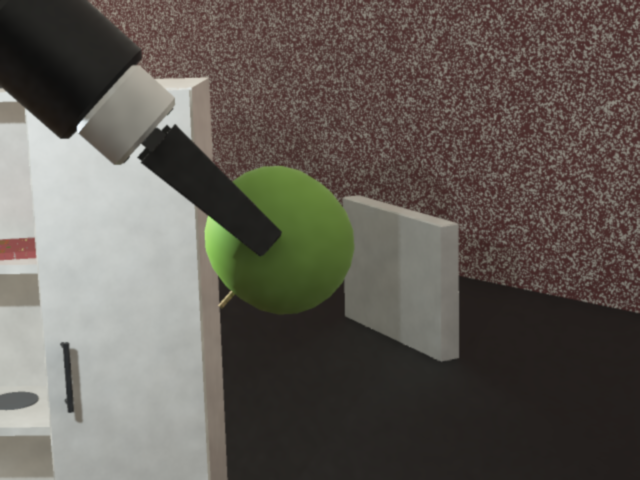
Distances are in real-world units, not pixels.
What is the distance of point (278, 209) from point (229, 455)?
7.488ft

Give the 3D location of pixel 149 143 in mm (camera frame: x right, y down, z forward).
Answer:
(-75, -43, 517)

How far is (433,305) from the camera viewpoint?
3.415 meters

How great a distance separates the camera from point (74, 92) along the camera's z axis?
0.545m

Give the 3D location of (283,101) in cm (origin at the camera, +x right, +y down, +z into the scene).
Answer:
(-15.6, -59.2, 501.1)

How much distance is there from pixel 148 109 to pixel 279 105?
4.548 m

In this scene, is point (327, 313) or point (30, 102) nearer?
point (30, 102)

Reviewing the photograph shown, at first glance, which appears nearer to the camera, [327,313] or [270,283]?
[270,283]

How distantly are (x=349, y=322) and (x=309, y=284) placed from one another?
3292 mm

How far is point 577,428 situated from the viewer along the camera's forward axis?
288.5 cm

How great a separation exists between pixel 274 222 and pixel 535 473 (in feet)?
7.196

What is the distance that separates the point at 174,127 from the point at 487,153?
148.47 inches

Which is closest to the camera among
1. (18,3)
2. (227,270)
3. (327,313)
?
(18,3)

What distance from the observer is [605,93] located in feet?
12.570

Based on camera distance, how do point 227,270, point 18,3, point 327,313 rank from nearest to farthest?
point 18,3, point 227,270, point 327,313

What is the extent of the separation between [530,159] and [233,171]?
5.522 ft

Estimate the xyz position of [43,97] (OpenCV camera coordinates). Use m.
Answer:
(-0.130, -0.067, 0.549)

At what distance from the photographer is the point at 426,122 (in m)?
4.428

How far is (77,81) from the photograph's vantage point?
0.544m

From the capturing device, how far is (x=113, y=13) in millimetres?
5850

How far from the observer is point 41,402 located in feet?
7.341

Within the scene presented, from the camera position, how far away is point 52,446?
6.487 ft
